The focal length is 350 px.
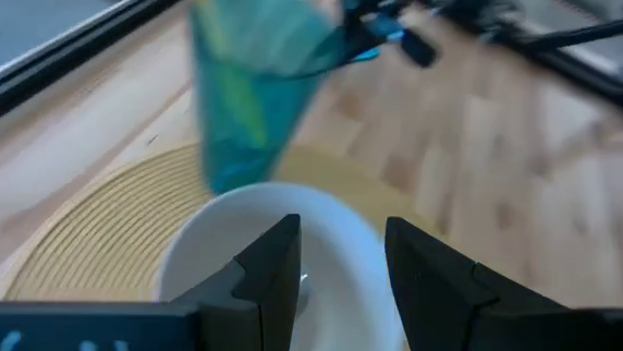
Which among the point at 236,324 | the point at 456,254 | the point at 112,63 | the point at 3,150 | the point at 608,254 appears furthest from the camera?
the point at 608,254

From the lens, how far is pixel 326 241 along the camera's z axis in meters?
0.278

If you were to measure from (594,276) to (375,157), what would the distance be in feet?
0.945

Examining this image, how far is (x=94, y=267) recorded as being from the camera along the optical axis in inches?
10.43

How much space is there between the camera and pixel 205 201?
1.046 feet

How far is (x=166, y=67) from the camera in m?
0.398

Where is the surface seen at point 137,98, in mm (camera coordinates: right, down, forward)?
(-178, -79, 363)

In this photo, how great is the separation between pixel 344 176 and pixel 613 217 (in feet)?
1.280

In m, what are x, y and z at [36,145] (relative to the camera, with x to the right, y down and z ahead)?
(-0.237, -0.026, 0.306)

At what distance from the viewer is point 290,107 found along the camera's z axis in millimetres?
222

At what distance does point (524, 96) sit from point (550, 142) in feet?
0.326

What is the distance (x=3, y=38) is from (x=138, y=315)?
87.49 inches

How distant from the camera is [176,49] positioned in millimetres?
418

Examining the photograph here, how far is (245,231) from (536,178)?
1.339 feet

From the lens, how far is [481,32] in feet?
2.170

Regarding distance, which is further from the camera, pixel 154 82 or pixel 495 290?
pixel 154 82

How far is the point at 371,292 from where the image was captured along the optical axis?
0.836 ft

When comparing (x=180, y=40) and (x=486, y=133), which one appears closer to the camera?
(x=180, y=40)

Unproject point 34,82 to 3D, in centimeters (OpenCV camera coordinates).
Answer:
(-25.8, -8.7, 32.9)

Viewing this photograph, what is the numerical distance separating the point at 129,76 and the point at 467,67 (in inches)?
19.94

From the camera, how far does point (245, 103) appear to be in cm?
21.2

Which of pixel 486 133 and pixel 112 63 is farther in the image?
pixel 486 133

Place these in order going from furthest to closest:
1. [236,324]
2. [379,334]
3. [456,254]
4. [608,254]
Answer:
[608,254], [379,334], [456,254], [236,324]
